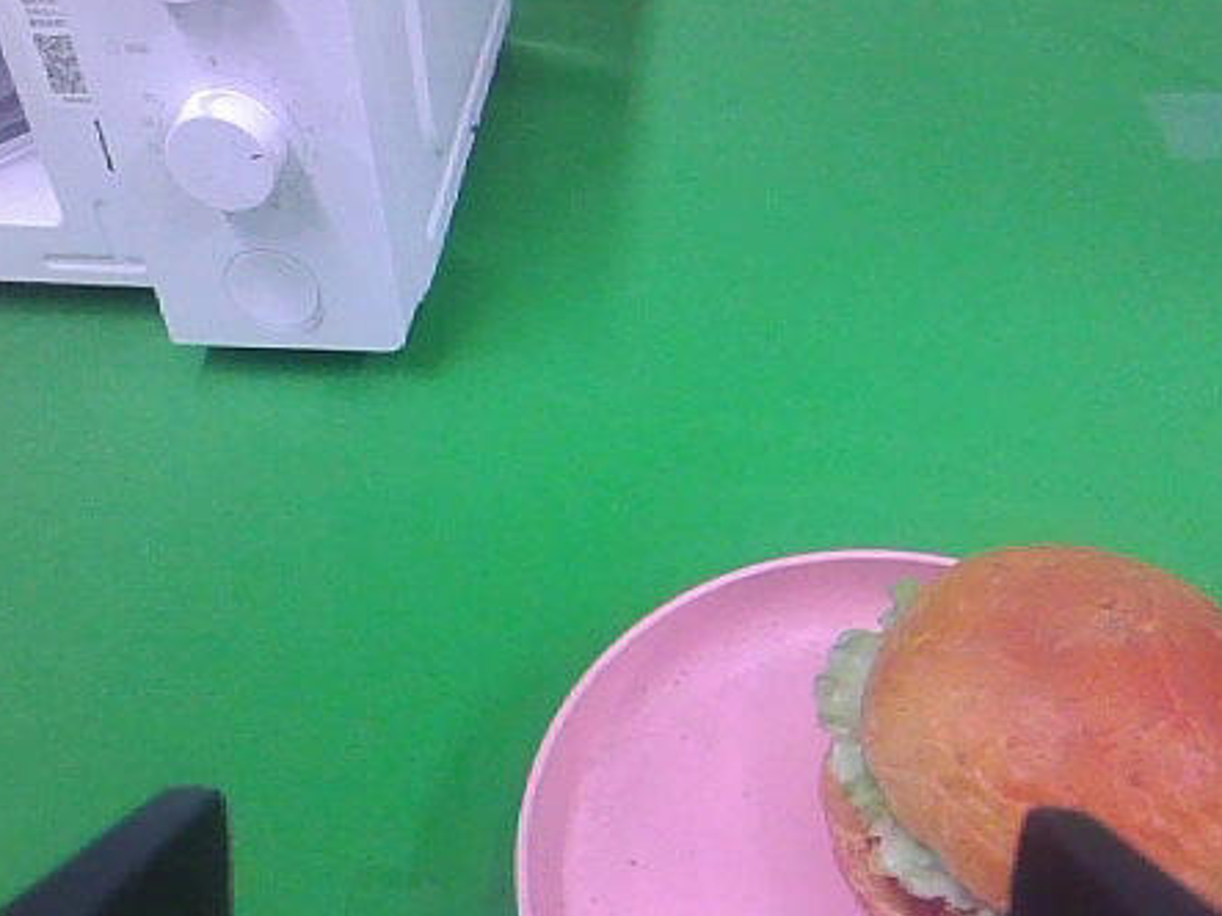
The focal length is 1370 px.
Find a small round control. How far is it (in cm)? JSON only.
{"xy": [224, 142], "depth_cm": 44.5}
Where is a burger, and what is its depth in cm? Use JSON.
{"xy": [1027, 680], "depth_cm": 31.1}
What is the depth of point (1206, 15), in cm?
71.5
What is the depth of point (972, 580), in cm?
33.5
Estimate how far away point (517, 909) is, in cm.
39.1
